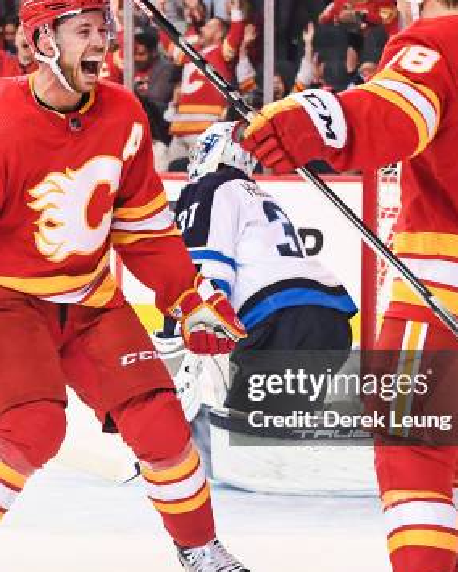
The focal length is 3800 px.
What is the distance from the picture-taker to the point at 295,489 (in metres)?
9.28

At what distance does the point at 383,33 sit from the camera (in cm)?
1478

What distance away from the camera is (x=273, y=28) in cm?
1512

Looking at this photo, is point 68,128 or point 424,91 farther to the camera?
point 68,128

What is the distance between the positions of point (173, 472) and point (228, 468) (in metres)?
2.51

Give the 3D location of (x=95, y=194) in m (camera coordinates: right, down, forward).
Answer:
(-0.24, -0.17, 6.88)

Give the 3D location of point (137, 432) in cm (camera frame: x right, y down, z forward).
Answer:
(-16, 26, 686)

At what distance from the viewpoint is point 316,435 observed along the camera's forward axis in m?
9.33

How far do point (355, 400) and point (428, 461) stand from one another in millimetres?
3501

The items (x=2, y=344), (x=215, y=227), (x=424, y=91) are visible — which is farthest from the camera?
(x=215, y=227)

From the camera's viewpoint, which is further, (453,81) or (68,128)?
(68,128)

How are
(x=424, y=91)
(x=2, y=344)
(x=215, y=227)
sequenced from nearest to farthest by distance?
(x=424, y=91), (x=2, y=344), (x=215, y=227)

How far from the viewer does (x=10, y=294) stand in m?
6.85

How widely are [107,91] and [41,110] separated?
242 millimetres

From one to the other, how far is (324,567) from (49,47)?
1466 mm

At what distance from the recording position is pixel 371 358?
6.55 m

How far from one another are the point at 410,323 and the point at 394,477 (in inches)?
10.3

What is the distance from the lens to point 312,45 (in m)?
15.0

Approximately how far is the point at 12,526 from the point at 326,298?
132 centimetres

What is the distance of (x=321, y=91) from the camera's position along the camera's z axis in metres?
5.62

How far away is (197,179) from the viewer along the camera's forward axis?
9466mm

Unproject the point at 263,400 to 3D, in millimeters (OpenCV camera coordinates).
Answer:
(85, 281, 9348)
